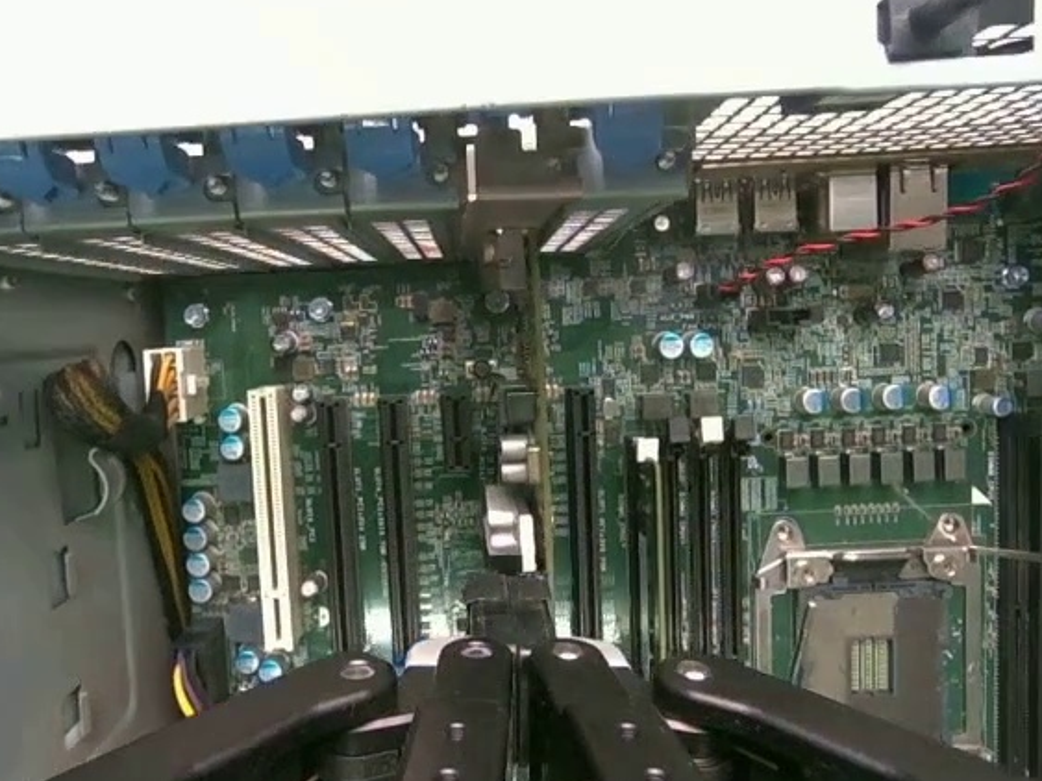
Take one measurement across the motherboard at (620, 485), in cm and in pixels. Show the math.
Actual size: about 28.7 cm
Endpoints: (182, 497), (1036, 474)
Size in pixels = sqrt((1036 - 182)^2 + (497 - 474)^2) = 854 px
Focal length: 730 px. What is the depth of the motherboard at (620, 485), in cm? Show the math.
Depth = focal length * actual size / size in pixels = 730 * 28.7 / 854 = 24.5 cm
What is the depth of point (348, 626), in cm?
24.6
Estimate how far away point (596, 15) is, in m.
0.090
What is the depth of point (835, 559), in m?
0.242
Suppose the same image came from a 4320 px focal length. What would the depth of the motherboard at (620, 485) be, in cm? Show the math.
Depth = focal length * actual size / size in pixels = 4320 * 28.7 / 854 = 145.2 cm
